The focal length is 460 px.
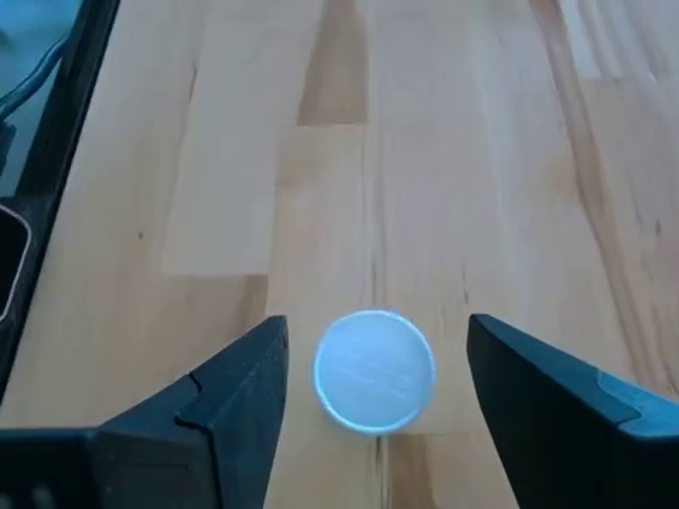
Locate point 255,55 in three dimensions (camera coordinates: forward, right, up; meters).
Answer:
(0.222, -0.041, 0.096)

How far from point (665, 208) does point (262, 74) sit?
180 mm

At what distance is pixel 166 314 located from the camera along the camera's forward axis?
17.2cm

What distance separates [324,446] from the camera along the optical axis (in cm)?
14.9

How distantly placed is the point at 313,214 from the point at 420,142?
5.6cm

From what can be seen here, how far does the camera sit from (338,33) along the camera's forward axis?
224mm

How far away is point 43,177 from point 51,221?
0.072 feet

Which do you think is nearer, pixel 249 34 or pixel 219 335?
pixel 219 335

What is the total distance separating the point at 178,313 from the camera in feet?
0.56

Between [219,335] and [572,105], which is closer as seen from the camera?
[219,335]

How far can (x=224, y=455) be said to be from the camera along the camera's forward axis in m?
0.06

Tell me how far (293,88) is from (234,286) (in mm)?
98

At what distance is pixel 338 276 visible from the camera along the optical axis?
0.566 ft

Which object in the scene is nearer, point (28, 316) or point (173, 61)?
point (28, 316)

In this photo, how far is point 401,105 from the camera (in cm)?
20.2

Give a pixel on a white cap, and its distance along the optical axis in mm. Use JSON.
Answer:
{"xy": [375, 369], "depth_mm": 101}

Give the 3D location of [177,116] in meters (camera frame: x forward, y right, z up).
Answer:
(0.210, -0.074, 0.063)

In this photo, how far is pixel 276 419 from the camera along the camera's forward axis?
91 mm
